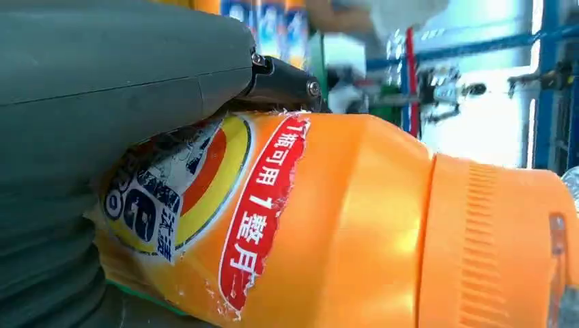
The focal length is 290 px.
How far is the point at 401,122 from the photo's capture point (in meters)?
2.56
